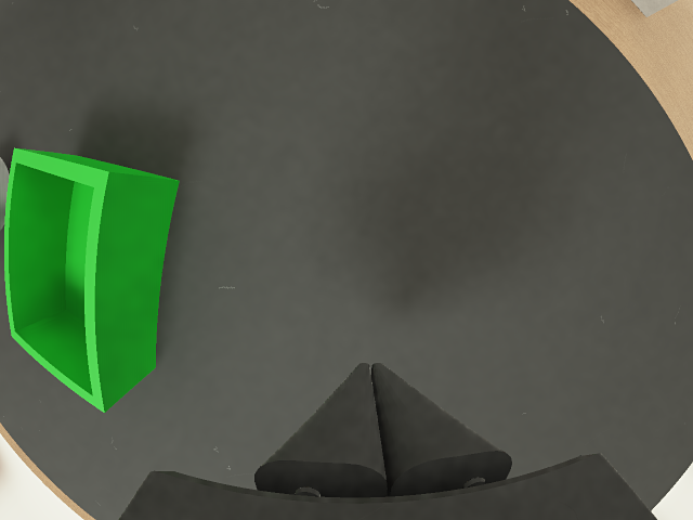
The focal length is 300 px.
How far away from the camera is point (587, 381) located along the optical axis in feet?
0.533

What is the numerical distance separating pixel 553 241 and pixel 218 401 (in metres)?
0.230

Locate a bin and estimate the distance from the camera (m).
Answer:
(109,272), 0.105 m

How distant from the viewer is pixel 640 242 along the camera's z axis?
0.144m

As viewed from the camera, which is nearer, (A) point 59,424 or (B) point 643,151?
(B) point 643,151

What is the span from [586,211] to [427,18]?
0.491 ft

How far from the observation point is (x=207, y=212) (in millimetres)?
147

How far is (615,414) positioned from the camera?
0.556 ft

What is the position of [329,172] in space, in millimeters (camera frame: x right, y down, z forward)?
(-8, -43, 143)

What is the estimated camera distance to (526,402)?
0.539 feet

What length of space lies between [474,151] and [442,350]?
11.0cm

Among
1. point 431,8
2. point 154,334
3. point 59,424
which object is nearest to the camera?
point 431,8

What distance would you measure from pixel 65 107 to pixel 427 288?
11.43 inches

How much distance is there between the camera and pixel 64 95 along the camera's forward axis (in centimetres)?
13.3

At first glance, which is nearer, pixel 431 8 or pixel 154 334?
pixel 431 8

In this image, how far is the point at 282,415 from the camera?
0.167 m

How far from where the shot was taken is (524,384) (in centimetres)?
16.2

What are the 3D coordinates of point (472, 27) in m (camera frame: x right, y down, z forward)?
(0.074, -0.136, 0.126)
